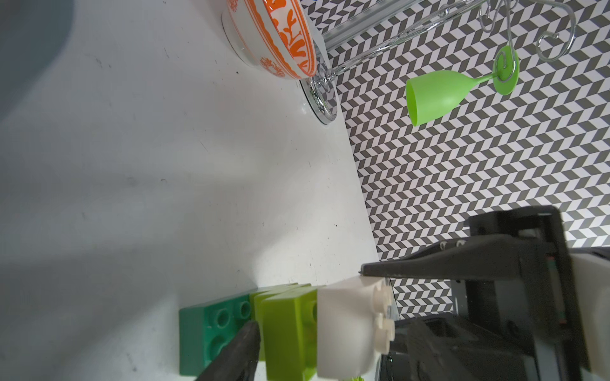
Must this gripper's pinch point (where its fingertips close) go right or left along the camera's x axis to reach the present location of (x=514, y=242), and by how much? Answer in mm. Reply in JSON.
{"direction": "right", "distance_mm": 95}

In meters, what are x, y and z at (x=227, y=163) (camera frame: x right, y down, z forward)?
(-0.078, -0.031, 0.173)

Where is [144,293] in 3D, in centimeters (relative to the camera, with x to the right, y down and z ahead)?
(-8.8, 4.0, 10.3)

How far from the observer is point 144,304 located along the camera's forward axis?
0.102m

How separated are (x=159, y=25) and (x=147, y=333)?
0.578 ft

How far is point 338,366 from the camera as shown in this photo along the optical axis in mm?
90

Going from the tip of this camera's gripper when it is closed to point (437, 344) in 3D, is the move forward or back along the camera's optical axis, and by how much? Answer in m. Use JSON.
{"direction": "back", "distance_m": 0.020}

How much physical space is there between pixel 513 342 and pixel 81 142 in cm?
22.6

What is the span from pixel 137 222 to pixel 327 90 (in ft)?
1.298

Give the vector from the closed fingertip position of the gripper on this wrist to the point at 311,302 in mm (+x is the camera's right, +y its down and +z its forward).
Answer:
(-6, -7, 7)

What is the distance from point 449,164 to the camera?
1.911 feet

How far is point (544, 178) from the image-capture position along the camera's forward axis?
52.1 centimetres

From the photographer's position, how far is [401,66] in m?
0.576

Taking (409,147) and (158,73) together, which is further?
(409,147)

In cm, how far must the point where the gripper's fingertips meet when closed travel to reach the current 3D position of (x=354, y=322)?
1.3

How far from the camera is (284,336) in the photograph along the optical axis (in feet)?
0.320

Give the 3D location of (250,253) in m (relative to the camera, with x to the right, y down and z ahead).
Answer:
(-0.060, 0.038, 0.175)

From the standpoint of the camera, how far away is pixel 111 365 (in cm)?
8.8

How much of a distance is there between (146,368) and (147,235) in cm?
5.8

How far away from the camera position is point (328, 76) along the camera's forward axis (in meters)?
0.402

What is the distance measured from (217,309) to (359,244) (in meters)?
0.390

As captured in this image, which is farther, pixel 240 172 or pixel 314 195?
pixel 314 195

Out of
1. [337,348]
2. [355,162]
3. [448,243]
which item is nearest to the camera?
[337,348]

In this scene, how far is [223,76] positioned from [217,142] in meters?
0.066

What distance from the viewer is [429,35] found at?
0.543m

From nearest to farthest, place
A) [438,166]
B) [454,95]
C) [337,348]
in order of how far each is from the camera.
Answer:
[337,348]
[454,95]
[438,166]

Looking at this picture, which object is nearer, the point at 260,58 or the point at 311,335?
the point at 311,335
